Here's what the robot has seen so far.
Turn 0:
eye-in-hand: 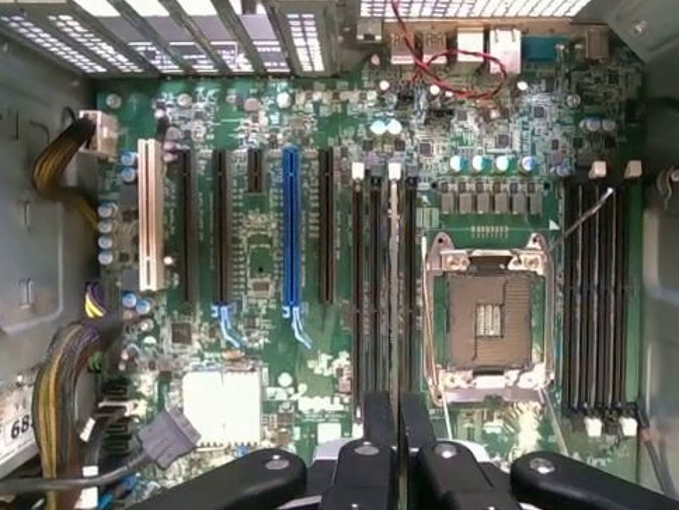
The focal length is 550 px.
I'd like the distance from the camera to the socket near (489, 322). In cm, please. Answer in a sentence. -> Its depth is about 32.4 centimeters.
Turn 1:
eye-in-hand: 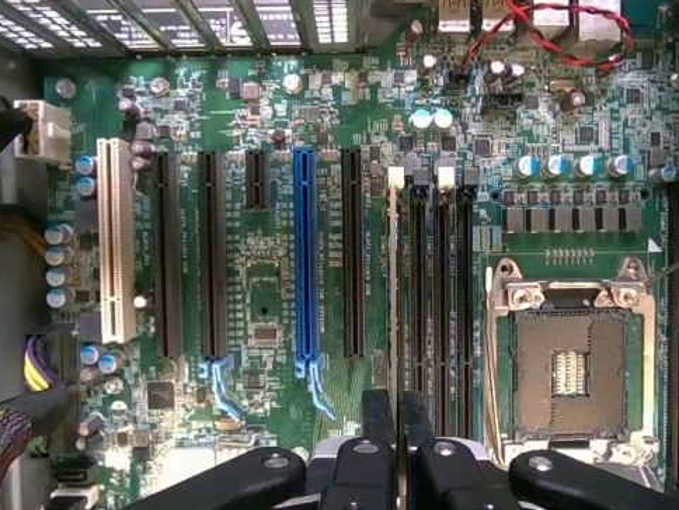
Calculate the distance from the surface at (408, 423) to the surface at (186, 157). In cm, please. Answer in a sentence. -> I get 16.0 centimeters.
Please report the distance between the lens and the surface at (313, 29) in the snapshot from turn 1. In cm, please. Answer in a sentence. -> It's roughly 21.2 centimeters from the lens.
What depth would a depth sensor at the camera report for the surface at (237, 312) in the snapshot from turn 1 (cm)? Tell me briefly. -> Maybe 24.4 centimeters.
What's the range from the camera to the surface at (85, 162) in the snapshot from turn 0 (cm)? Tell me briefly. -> Looks like 31.7 centimeters.
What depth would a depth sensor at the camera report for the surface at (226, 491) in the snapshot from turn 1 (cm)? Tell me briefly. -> Around 9.3 centimeters.
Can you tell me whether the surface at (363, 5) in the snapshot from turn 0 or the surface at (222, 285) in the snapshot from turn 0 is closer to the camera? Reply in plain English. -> Going with the surface at (363, 5) in the snapshot from turn 0.
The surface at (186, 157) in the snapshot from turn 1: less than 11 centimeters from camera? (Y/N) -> N
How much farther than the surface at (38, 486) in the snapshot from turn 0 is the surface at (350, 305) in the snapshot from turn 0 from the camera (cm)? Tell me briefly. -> Roughly 8.1 centimeters farther from the camera.
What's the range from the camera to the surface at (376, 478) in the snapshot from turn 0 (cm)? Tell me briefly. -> Depth: 9.8 centimeters.
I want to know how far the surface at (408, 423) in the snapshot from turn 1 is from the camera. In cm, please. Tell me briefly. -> 13.2 centimeters, roughly.
